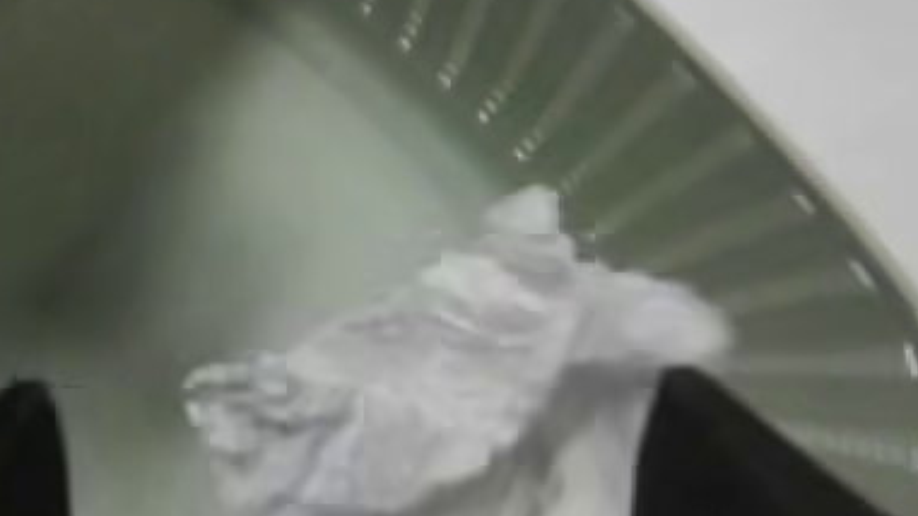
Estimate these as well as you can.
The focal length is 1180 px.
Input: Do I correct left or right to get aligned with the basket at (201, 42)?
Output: Pretty sure it's left.
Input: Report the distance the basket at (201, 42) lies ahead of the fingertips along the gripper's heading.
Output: Estimated 0.168 metres.
